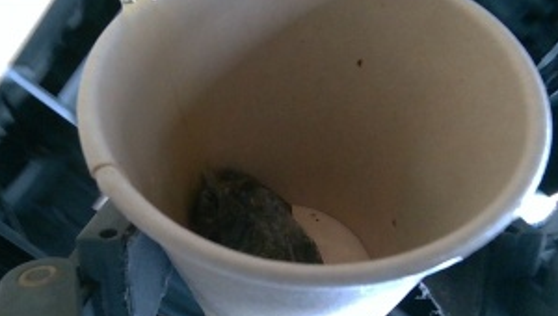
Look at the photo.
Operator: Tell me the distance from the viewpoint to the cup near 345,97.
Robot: Around 11.0cm.
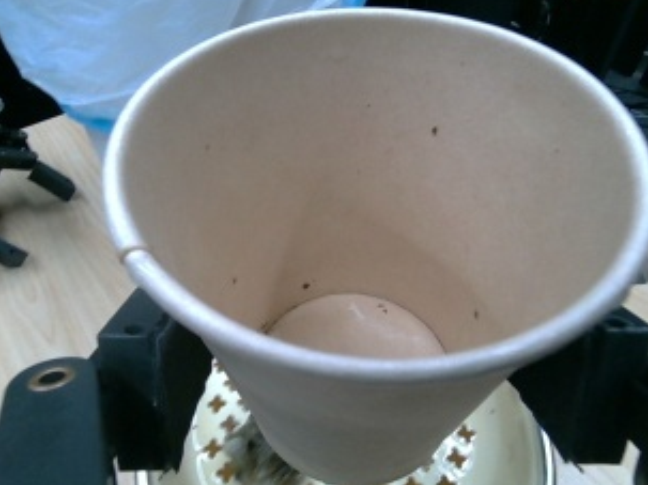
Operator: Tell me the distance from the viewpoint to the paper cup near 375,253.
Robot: Around 14.6cm.
